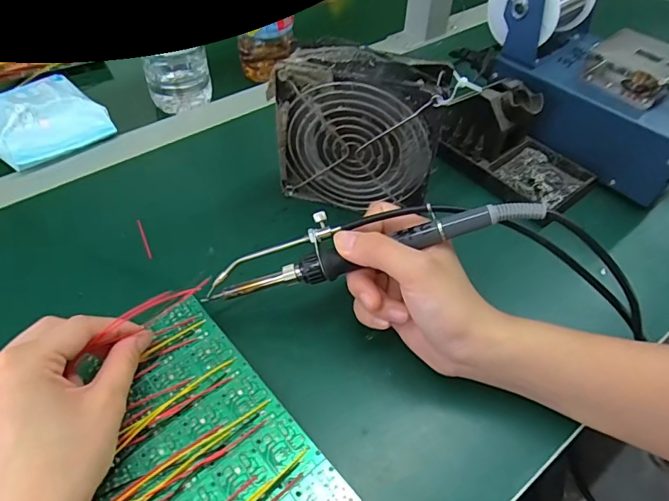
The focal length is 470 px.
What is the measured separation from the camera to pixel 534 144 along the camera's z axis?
44.2cm

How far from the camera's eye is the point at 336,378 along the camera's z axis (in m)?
0.299

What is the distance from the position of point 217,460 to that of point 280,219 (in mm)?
192

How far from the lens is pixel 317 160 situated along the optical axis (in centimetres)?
36.6

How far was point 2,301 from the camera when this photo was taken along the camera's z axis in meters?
0.333

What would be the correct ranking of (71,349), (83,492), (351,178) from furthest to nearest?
(351,178) → (71,349) → (83,492)

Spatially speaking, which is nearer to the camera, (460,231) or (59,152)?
(460,231)

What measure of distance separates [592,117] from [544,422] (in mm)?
259

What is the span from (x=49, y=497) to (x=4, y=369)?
2.34 inches

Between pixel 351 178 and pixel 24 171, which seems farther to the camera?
pixel 24 171

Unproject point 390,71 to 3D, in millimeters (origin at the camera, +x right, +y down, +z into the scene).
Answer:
(38, -121, 316)

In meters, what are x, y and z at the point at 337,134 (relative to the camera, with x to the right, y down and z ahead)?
(0.002, -0.085, 0.341)

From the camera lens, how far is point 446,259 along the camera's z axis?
0.900 feet

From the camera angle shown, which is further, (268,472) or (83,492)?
(268,472)

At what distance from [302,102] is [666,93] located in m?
0.304

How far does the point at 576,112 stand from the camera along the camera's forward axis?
400 mm

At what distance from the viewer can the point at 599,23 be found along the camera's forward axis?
2.620 ft

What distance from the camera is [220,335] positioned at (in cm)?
30.0

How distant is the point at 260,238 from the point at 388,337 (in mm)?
128

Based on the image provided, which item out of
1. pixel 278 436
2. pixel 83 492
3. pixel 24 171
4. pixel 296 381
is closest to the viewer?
pixel 83 492

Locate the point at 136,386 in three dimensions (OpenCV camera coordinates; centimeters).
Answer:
(-11.7, 8.1, 27.6)

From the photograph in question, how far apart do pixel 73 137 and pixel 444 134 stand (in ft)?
1.111

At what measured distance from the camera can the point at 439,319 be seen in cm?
26.0
